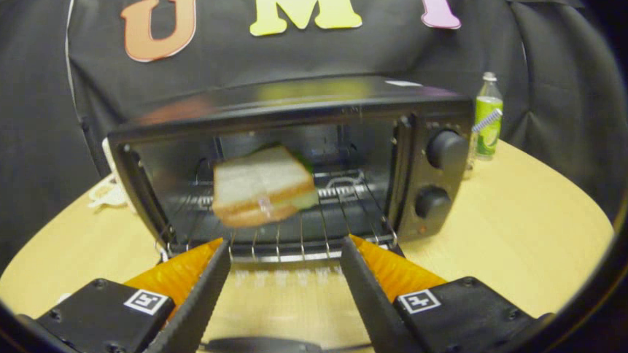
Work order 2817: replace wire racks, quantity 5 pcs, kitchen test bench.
### Please compute the straight-line distance between the green bottle located at x=487, y=118 and the black toaster oven located at x=325, y=103.
0.294 m.

### What's farther from the viewpoint: the surface at x=399, y=49 or the surface at x=467, y=198?
The surface at x=399, y=49.

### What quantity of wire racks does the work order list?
The work order lists 5 pcs of wire racks.

### Give the depth of the black toaster oven located at x=325, y=103 relative to the camera.
0.155 m.

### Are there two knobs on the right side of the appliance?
Yes, two dark knobs.

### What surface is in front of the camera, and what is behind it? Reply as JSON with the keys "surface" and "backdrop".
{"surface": "light wooden-looking table", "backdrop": "black sheet with colourful letters"}

### What's the distance from my viewpoint to the green bottle located at x=487, y=118?
0.277 m.

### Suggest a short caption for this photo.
Gripper facing a sandwich in a toaster oven

